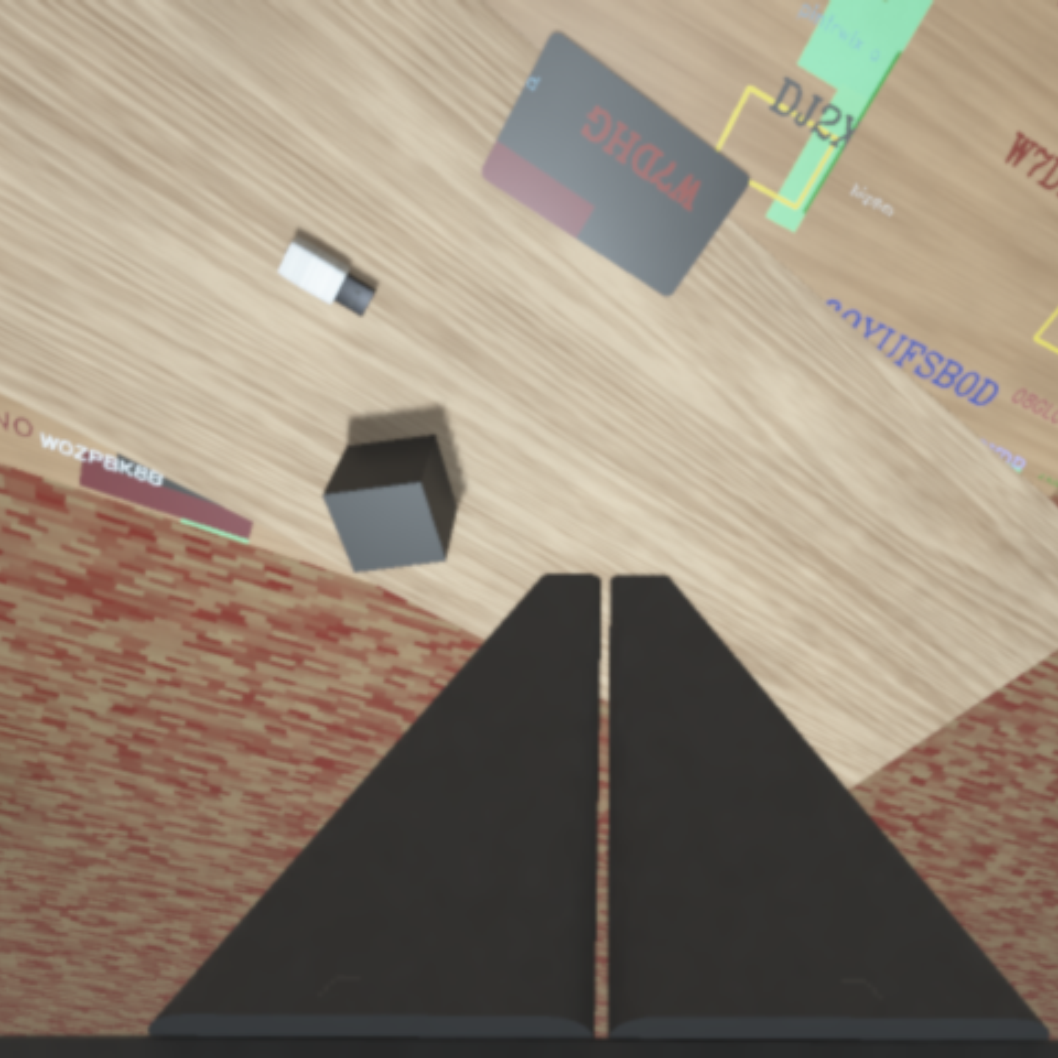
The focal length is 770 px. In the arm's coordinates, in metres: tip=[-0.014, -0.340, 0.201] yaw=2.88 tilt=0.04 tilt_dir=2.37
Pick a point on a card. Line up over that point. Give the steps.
Card: at (611, 168)
Spot straight below the gripper: (588, 202)
Offset right in the picture ≈ 0.009 m
Offset up in the picture ≈ 0.012 m
Picture right, in the arm's axes = (cos(yaw), sin(yaw)) = (cos(2.88), sin(2.88)) = (-0.966, 0.259)
Picture up, in the arm's axes = (-sin(yaw), cos(yaw)) = (-0.259, -0.966)
Move = offset right · picture right + offset up · picture up = 0.009 · (-0.966, 0.259) + 0.012 · (-0.259, -0.966) = (-0.012, -0.009) m
New position = tip + move = (-0.014, -0.340) + (-0.012, -0.009) = (-0.026, -0.349) m
Length of the move = √((-0.012)² + (-0.009)²) = 0.015 m
Lined up already (within 0.02 m)? 0.015 < 0.02, so yes
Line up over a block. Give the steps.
Block: at (393, 503)
Spot straight below the gripper: (588, 202)
Offset right in the picture ≈ -0.080 m
Offset up in the picture ≈ -0.108 m
Picture right, in the arm's axes = (cos(yaw), sin(yaw)) = (cos(2.88), sin(2.88)) = (-0.966, 0.259)
Picture up, in the arm's axes = (-sin(yaw), cos(yaw)) = (-0.259, -0.966)
Move = offset right · picture right + offset up · picture up = -0.080 · (-0.966, 0.259) + (-0.108) · (-0.259, -0.966) = (0.105, 0.084) m
New position = tip + move = (-0.014, -0.340) + (0.105, 0.084) = (0.091, -0.256) m
Length of the move = √(0.105² + 0.084²) = 0.134 m
Lined up already (within 0.02 m)? 0.134 ≥ 0.02, so no
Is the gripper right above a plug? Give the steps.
Plug: at (325, 276)
Spot straight below the gripper: (588, 202)
Offset right in the picture ≈ -0.100 m
Offset up in the picture ≈ -0.026 m
Picture right, in the arm's axes = (cos(yaw), sin(yaw)) = (cos(2.88), sin(2.88)) = (-0.966, 0.259)
Picture up, in the arm's axes = (-sin(yaw), cos(yaw)) = (-0.259, -0.966)
Move = offset right · picture right + offset up · picture up = -0.100 · (-0.966, 0.259) + (-0.026) · (-0.259, -0.966) = (0.103, -0.001) m
New position = tip + move = (-0.014, -0.340) + (0.103, -0.001) = (0.089, -0.341) m
Length of the move = √(0.103² + (-0.001)²) = 0.103 m
Lined up (within 0.02 m)? 0.103 ≥ 0.02, so no
